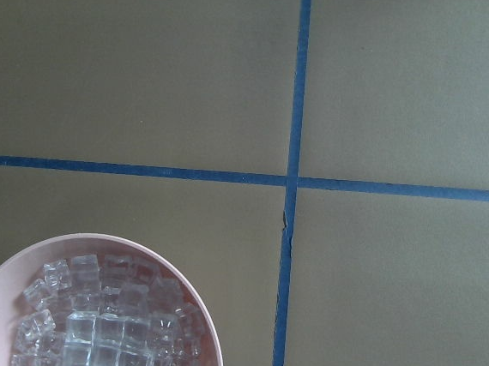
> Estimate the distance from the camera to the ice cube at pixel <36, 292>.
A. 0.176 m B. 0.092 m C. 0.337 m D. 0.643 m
C.
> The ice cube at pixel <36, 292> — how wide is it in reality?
0.020 m
